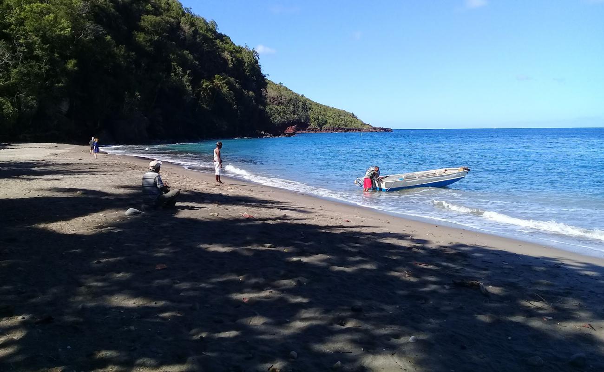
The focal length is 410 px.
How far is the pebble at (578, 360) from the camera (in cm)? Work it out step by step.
Edges: (569, 360), (586, 361)
Real size ≈ 16.4 cm
Apparent size = √((586 - 569)² + (361 - 360)²) = 17 px
Depth = focal length · real size / apparent size = 410 · 16.4 / 17 = 395.5 cm
